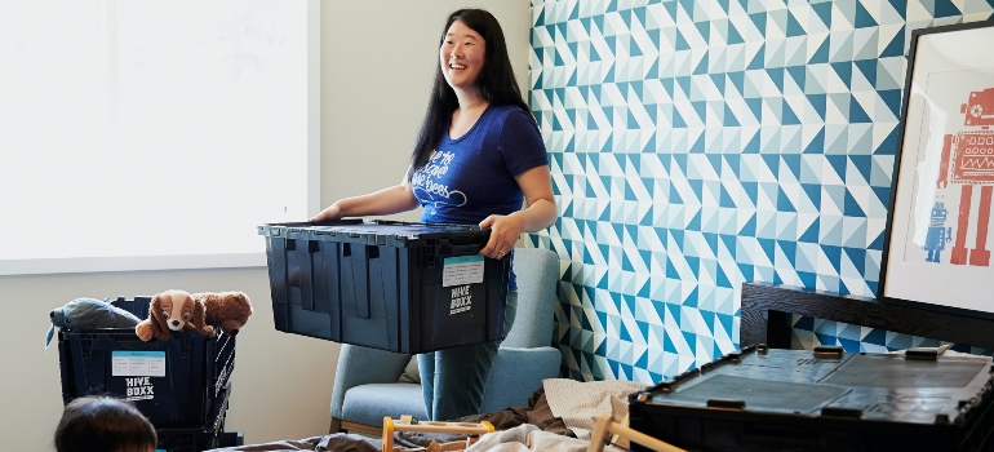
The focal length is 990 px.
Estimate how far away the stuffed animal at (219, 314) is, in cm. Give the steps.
Opposite edges: (193, 294), (252, 313)
Physical size ≈ 15.9 cm
Size in pixels = sqrt((252 - 193)^2 + (313 - 294)^2) = 62 px
Distance from the camera = focal length * physical size / size in pixels = 990 * 15.9 / 62 = 253.9 cm
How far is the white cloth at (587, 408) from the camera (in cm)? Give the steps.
Opposite edges: (542, 381), (647, 385)
Physical size ≈ 28.3 cm
Size in pixels = sqrt((647 - 542)^2 + (385 - 381)^2) = 105 px
Distance from the camera = focal length * physical size / size in pixels = 990 * 28.3 / 105 = 266.8 cm
